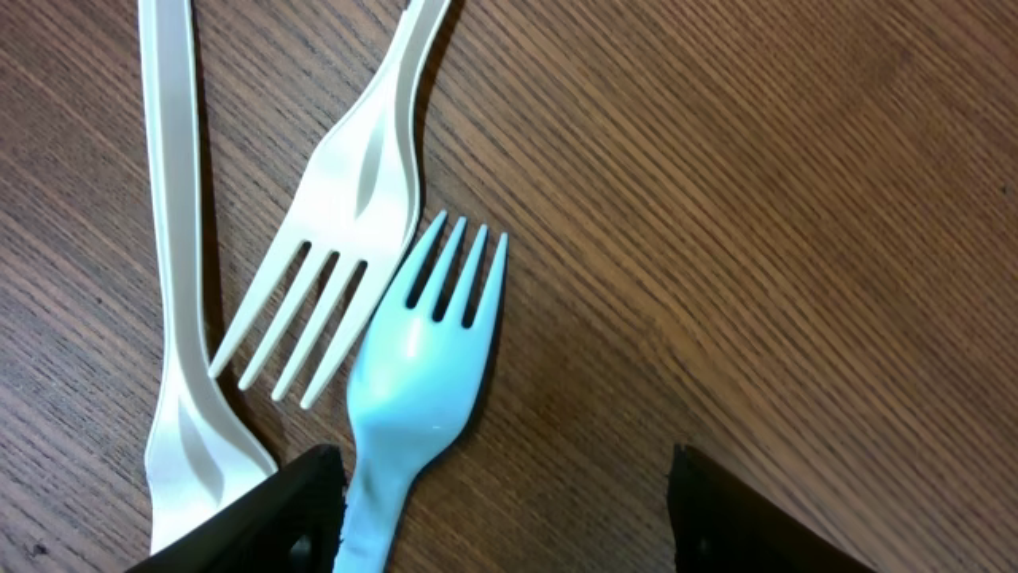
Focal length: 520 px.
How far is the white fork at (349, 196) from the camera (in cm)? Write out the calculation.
Physical size ≈ 2.7 cm
Opposite edges: (303, 174), (414, 227)
Size in pixels = √((414 − 303)² + (227 − 174)²) = 123 px
Depth = focal length × physical size / size in pixels = 520 × 2.7 / 123 = 11.4 cm
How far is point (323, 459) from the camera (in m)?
0.086
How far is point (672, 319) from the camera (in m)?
0.119
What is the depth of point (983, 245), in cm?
12.7
